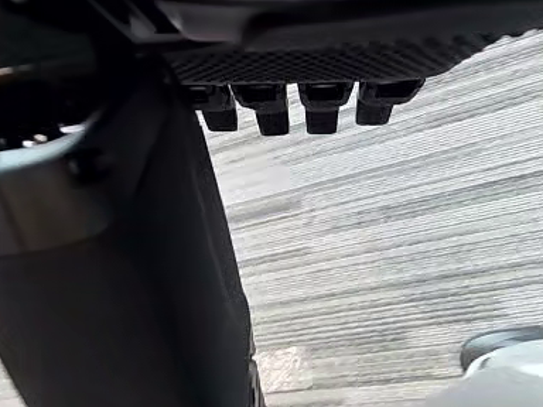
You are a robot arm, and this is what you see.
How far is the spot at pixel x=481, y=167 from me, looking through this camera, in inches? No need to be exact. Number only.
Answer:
21
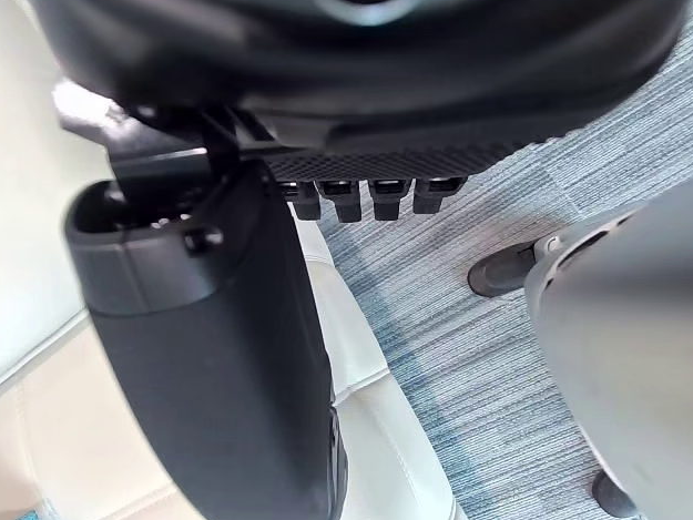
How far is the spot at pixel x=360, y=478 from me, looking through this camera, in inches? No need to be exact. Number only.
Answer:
12
